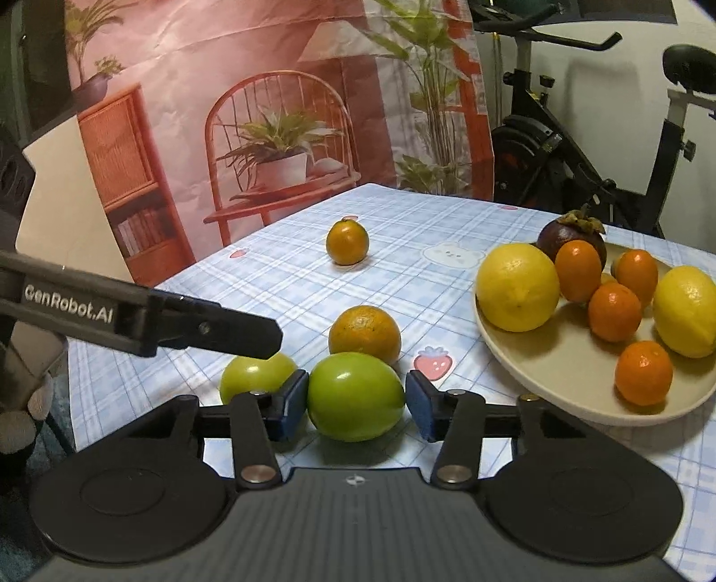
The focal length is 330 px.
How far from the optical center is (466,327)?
0.734 ft

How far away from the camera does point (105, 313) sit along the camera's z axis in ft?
0.29

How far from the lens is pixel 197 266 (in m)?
0.42

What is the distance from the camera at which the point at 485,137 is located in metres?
0.98

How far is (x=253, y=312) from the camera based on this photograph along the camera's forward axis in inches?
11.50

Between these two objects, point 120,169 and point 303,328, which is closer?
point 303,328

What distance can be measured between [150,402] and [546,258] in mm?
291

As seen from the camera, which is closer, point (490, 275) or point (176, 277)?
point (490, 275)

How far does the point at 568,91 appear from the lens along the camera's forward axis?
90.8cm

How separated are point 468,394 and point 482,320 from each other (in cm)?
11.3

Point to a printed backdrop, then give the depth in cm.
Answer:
(224, 112), 71.6 cm

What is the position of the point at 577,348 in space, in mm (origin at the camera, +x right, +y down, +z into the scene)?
(141, 33, 176)

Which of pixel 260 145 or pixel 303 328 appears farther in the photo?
pixel 260 145

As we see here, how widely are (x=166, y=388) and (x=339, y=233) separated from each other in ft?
0.68

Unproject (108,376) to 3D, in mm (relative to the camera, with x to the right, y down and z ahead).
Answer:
(-230, 75, 241)

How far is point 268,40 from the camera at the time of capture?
2.152ft

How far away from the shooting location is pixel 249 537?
0.04 meters

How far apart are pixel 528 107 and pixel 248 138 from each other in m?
0.90

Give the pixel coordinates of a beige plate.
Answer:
(560,381)
